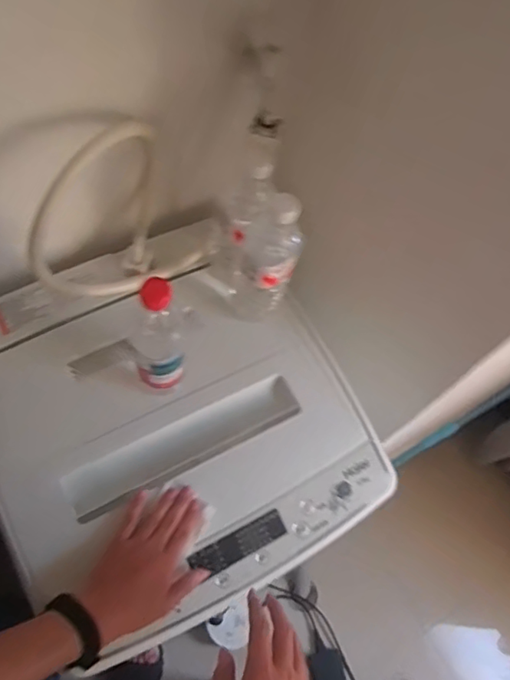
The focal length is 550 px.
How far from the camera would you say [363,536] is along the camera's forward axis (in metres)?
1.60

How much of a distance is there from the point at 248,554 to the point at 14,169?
57.8 cm

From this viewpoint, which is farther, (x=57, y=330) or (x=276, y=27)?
(x=57, y=330)

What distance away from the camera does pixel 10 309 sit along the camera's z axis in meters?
0.75

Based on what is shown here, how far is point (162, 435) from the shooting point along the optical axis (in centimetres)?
70.1

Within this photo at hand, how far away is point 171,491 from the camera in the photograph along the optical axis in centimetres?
67.4

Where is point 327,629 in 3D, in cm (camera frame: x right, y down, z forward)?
(18.3, 75.5, 144.7)

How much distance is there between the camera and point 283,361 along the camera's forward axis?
780 millimetres

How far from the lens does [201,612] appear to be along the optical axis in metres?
0.65

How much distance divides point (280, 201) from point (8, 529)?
49.9cm

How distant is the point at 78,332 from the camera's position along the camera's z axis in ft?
2.47

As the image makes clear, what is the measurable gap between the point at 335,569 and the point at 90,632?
45.79 inches

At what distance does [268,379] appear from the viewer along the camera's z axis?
0.76m

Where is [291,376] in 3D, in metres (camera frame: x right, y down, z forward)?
(0.048, 0.051, 0.769)

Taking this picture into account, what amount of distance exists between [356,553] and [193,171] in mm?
1219

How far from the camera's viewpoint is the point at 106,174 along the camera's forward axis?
0.74m

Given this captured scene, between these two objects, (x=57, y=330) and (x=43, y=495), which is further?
(x=57, y=330)

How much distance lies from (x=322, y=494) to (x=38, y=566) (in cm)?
36.0

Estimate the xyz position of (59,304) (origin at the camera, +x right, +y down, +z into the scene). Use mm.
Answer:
(-282, -51, 764)

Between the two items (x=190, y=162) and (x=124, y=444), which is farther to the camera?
(x=190, y=162)

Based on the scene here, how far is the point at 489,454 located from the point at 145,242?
4.170 feet
